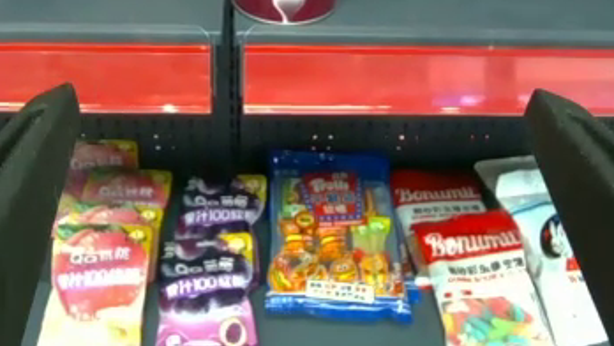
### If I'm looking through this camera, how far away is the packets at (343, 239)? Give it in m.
0.692 meters

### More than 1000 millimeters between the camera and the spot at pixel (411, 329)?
No

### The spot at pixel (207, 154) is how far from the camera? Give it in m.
0.780 meters

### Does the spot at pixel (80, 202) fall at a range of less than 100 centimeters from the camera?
Yes

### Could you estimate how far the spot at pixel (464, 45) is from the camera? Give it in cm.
32.5 centimeters

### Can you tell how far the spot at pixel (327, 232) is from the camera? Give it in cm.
69.7 centimeters

